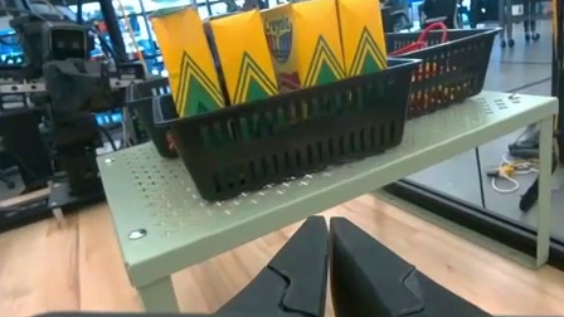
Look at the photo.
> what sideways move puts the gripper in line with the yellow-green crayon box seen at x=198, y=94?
0.063 m to the left
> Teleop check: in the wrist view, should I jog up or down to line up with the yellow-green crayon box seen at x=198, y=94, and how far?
0.012 m up
